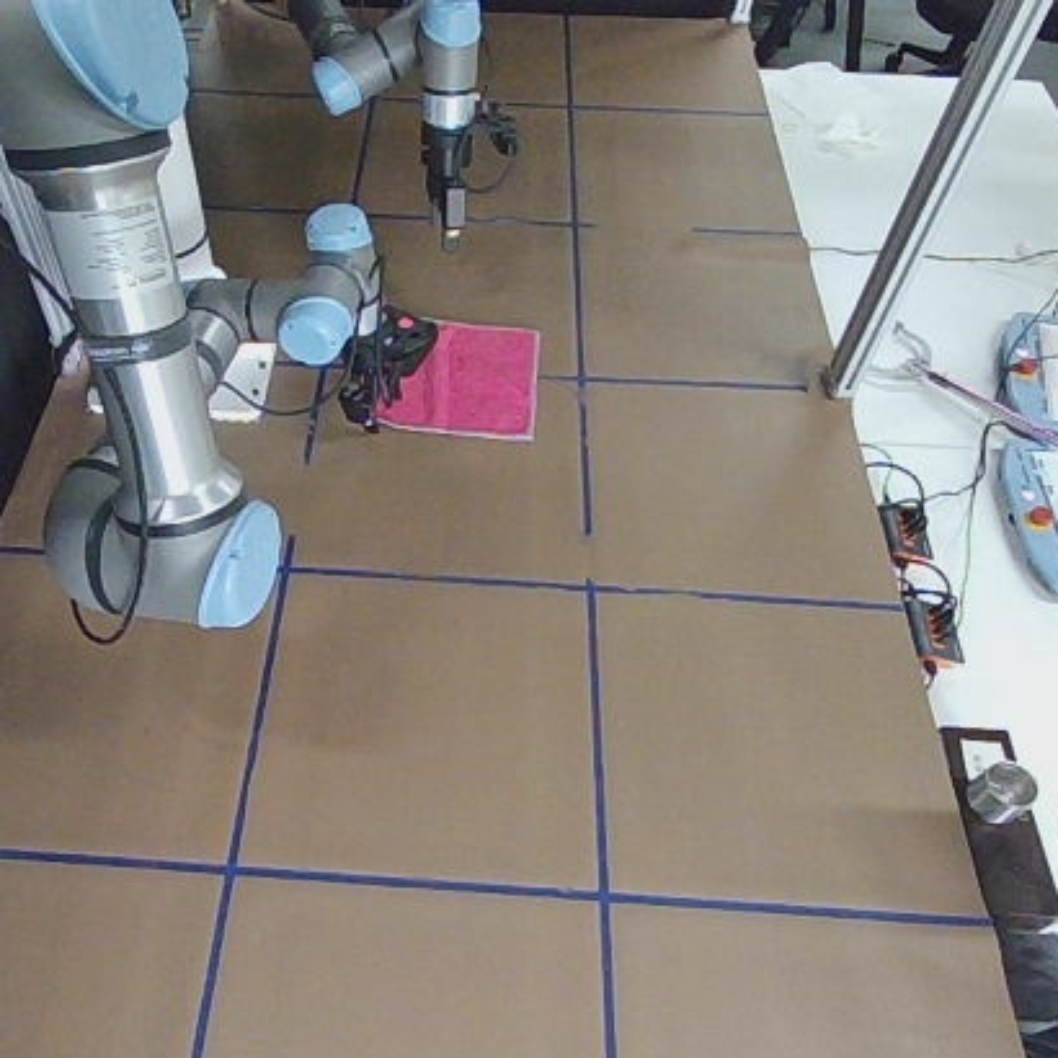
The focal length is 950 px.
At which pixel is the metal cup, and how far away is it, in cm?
(999, 793), 108.6 cm
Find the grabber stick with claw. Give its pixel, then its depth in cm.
(925, 370), 162.8 cm
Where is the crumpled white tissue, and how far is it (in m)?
(855, 138), 2.032 m
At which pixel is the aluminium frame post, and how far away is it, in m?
(922, 223), 1.191 m
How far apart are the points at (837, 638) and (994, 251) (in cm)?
111.7
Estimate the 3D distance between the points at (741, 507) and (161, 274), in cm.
89.3
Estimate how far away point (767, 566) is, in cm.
126.3
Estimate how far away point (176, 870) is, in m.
1.023
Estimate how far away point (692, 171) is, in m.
1.795
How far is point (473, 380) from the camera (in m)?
1.461
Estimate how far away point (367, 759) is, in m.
1.097
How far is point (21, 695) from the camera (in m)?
1.149
